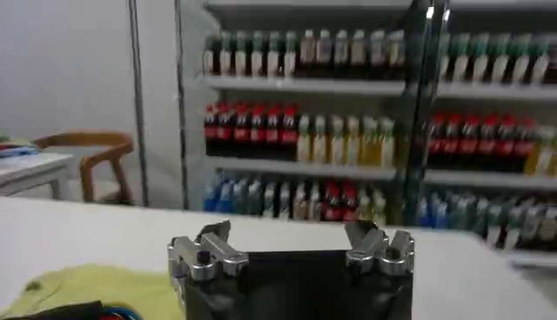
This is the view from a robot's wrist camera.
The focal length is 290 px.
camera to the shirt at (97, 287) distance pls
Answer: approx. 36.7 cm
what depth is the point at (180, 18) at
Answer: approx. 111.2 cm
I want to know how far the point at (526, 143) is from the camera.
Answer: approx. 116.2 cm
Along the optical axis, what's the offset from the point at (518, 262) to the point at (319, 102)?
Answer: approx. 39.1 cm
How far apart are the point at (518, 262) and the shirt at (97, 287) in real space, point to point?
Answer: approx. 145.7 cm
